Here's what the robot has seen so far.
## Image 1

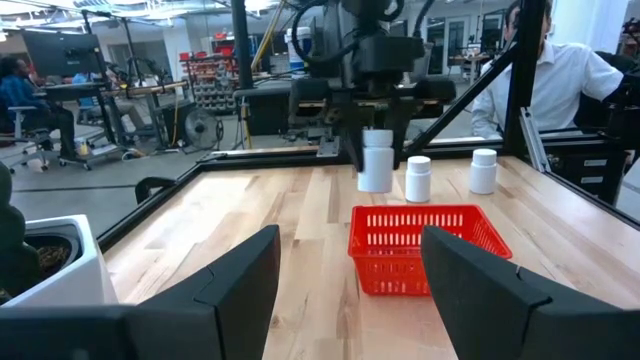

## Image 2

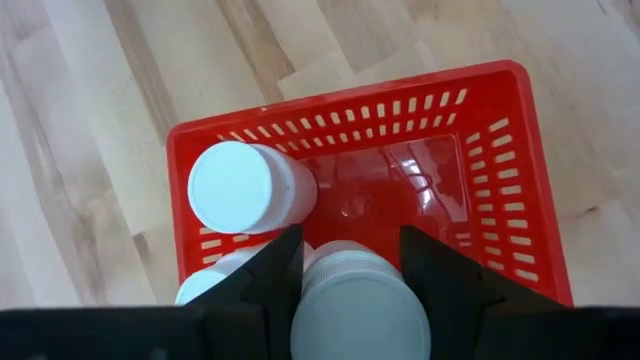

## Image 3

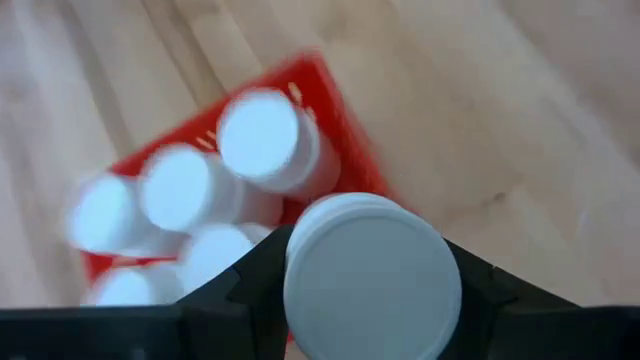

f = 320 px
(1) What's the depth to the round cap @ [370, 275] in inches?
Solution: ~2.5 inches
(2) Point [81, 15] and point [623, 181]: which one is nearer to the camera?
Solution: Point [623, 181]
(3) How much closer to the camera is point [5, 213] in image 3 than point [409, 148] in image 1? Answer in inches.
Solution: 23.0 inches
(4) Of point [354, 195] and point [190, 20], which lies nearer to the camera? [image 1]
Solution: Point [354, 195]
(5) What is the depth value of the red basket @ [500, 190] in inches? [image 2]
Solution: ~5.7 inches
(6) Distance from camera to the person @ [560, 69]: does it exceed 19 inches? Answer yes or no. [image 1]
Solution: Yes
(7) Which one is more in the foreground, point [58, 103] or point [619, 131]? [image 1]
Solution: Point [619, 131]
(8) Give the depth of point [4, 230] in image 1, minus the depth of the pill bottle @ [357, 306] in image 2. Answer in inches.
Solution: 5.3 inches
